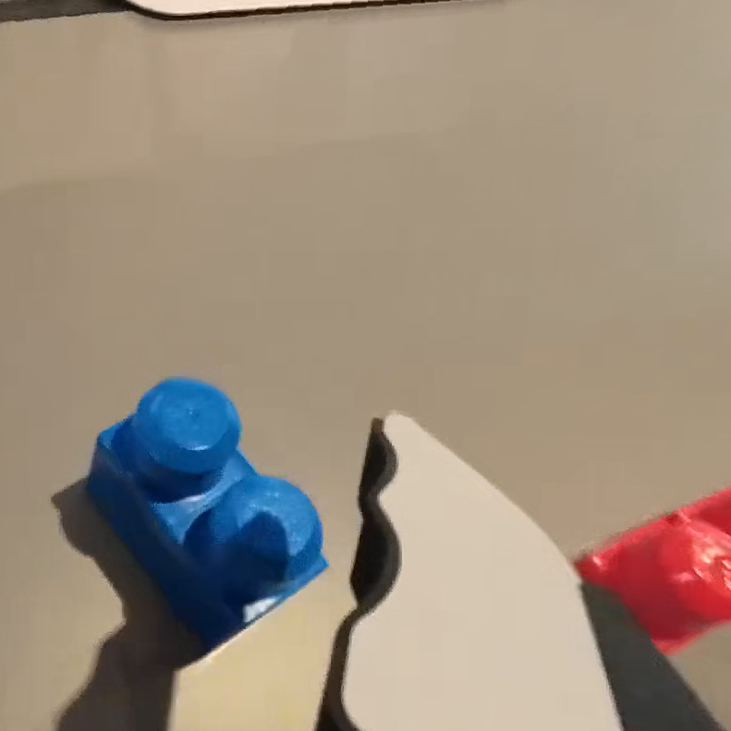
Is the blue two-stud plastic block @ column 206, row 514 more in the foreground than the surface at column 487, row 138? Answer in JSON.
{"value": true}
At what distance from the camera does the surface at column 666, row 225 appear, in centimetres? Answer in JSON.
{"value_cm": 38.2}
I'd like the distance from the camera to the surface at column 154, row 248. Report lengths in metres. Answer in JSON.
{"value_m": 0.271}
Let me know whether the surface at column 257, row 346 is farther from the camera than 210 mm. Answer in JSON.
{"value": true}
